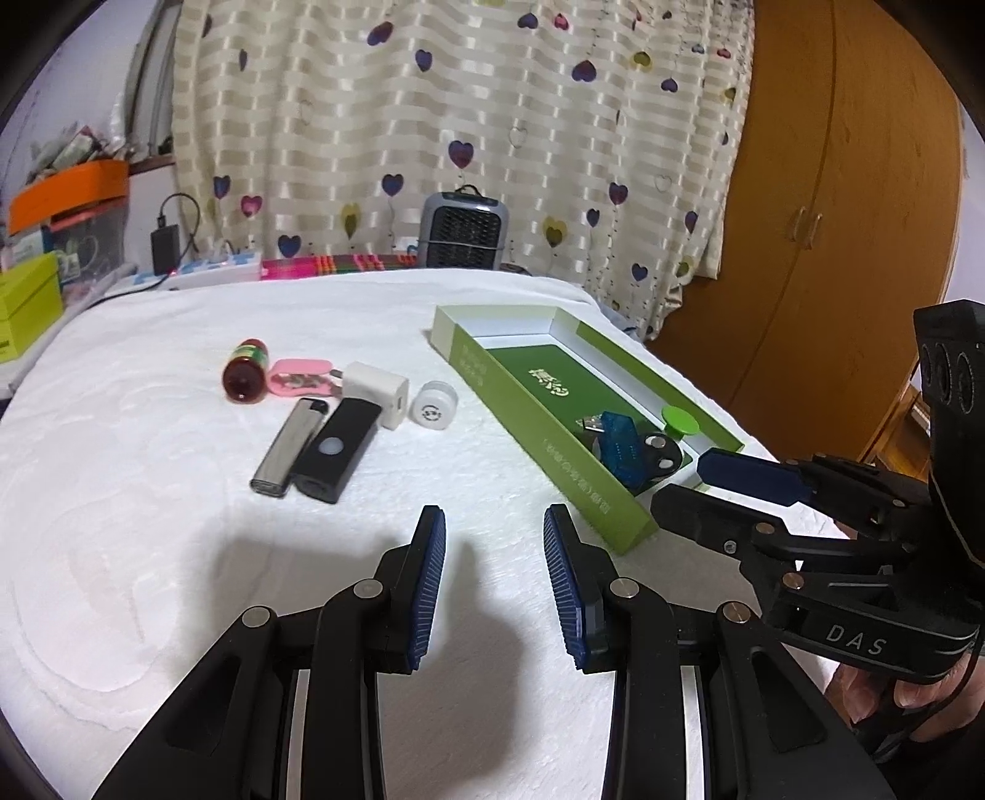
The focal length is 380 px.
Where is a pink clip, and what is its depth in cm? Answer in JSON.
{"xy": [300, 377], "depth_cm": 23.3}
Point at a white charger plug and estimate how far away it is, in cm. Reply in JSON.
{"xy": [377, 391], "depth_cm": 22.0}
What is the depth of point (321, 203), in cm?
58.1
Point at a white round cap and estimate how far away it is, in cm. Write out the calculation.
Position in the image: (433, 405)
Endpoints: (426, 428), (442, 382)
Size in the image = √((442 - 426)² + (428 - 382)²) = 49 px
Real size ≈ 3.2 cm
Depth = focal length × real size / size in the image = 380 × 3.2 / 49 = 24.8 cm
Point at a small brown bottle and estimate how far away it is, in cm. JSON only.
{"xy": [245, 371], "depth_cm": 20.4}
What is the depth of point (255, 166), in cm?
49.8
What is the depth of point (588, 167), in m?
0.704
